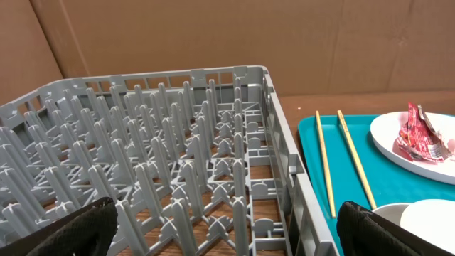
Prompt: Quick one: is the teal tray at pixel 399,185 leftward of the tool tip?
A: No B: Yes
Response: A

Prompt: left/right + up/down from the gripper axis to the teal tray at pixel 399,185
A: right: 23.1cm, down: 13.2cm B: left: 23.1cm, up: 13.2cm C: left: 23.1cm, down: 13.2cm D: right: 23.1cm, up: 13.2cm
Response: A

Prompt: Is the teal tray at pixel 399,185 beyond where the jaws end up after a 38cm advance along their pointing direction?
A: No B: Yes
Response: A

